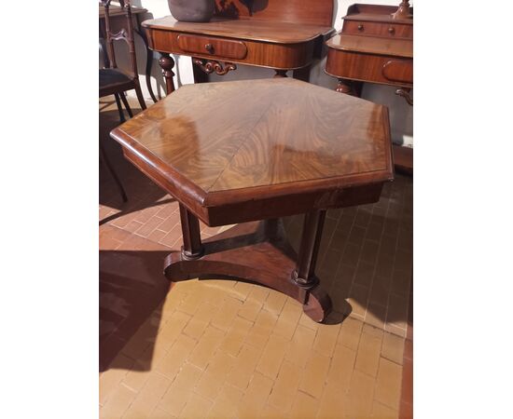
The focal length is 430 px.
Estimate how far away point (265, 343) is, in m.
1.617
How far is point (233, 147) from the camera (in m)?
1.256
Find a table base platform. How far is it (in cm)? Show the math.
Location: (256, 258)
Edge pixels: (172, 252), (313, 267)
Apparent size = sqrt((313 - 172)^2 + (267 - 252)^2) = 142 px
Real size: about 58.7 cm
Distance = focal length * real size / apparent size = 430 * 58.7 / 142 = 177.8 cm
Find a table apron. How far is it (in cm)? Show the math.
Location: (250, 58)
Edge pixels: (149, 41), (311, 58)
Apparent size = sqrt((311 - 149)^2 + (58 - 41)^2) = 163 px
Real size: about 84.1 cm
Distance = focal length * real size / apparent size = 430 * 84.1 / 163 = 221.9 cm
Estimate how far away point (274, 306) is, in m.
1.750
